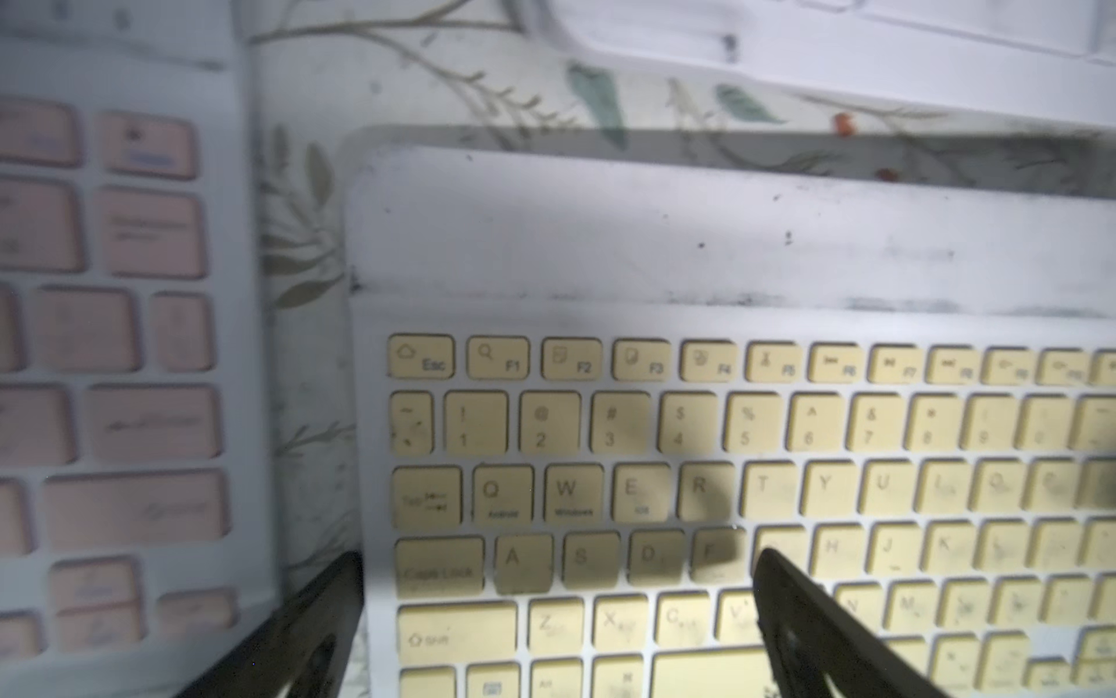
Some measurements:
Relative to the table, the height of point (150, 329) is 0.0cm.
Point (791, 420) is 1.7cm above the table.
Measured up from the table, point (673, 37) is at 1.7cm.
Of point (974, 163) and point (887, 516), point (974, 163) is lower.
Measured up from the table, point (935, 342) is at 2.1cm.
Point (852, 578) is 2.2cm above the table.
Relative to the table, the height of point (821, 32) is 1.5cm.
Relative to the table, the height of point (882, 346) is 1.9cm.
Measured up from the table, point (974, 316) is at 2.1cm.
